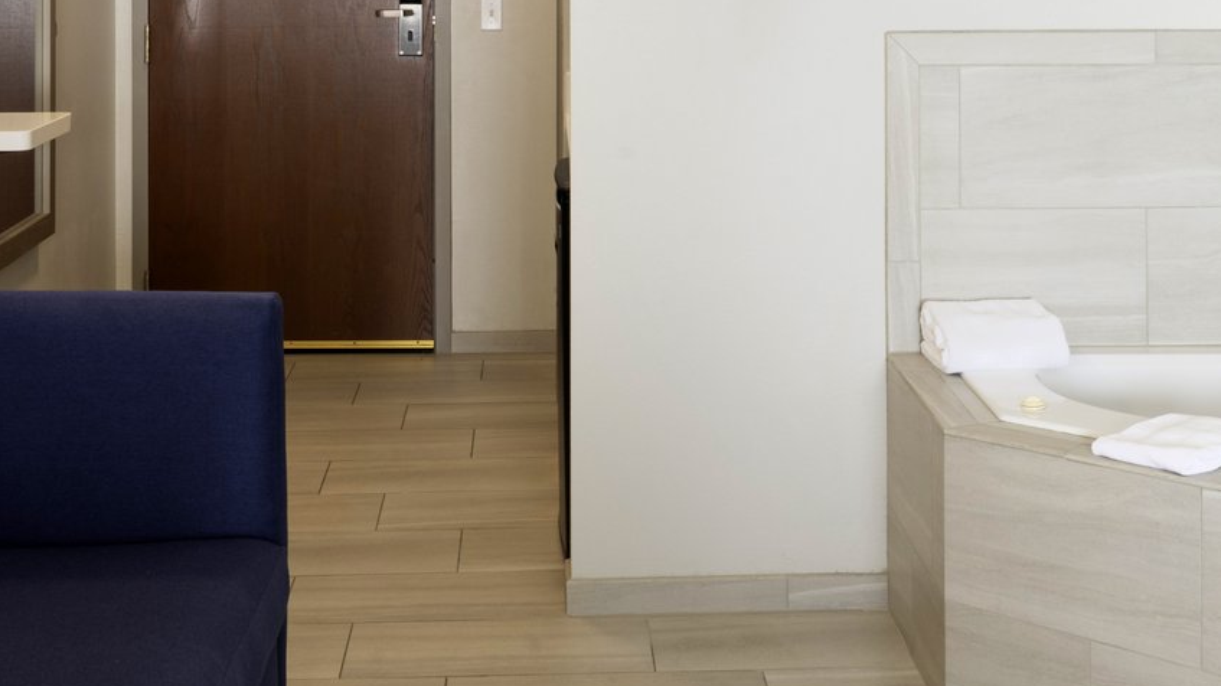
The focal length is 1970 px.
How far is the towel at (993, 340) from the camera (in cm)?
395.0
